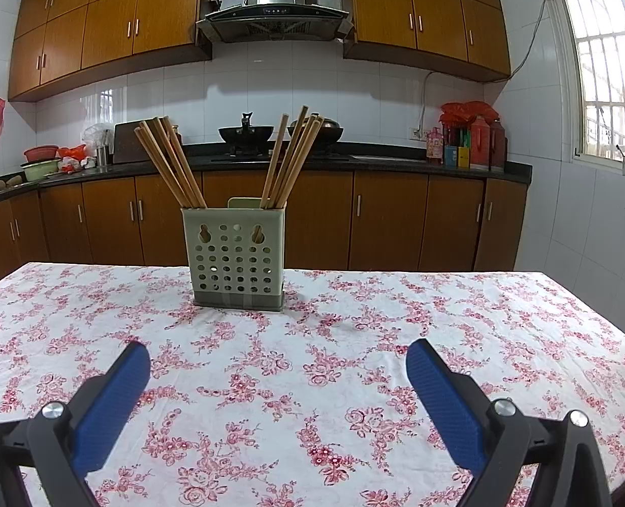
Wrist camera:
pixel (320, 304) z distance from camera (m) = 0.44
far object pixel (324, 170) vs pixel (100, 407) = pixel (324, 170)
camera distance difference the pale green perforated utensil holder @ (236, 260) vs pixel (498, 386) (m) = 0.12
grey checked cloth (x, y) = not in frame
